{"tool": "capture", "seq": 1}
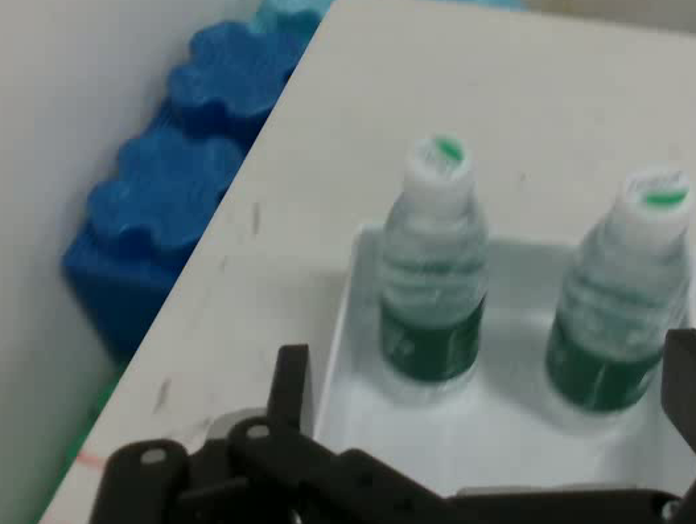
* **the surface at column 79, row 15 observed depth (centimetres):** 66
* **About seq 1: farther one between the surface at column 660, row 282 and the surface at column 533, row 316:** surface at column 533, row 316
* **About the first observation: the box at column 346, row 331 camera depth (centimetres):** 47
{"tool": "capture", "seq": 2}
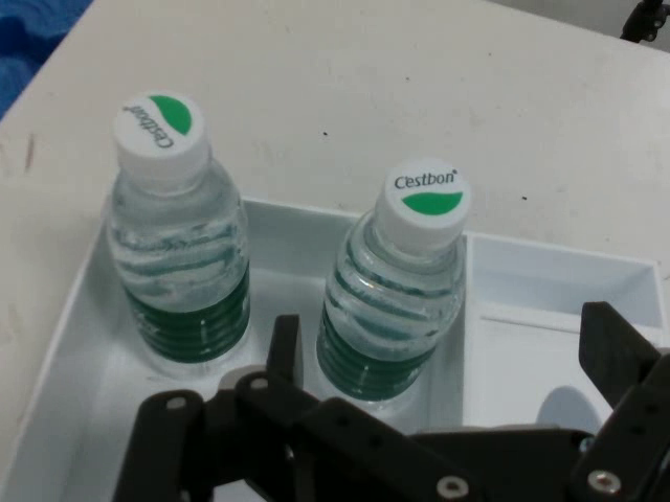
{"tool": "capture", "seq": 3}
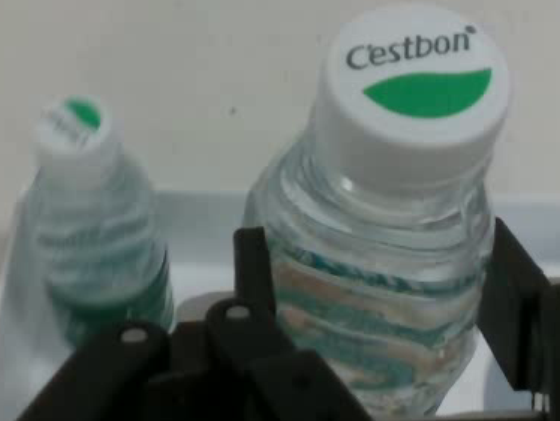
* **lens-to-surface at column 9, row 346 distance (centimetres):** 44
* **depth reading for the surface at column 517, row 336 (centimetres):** 17
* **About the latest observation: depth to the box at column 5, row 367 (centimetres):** 44
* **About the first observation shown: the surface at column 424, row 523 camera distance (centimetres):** 10
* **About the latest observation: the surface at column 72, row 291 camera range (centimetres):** 38
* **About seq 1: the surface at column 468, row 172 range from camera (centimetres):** 36
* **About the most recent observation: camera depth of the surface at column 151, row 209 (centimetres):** 39
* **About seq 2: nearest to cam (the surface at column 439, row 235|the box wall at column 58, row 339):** surface at column 439, row 235
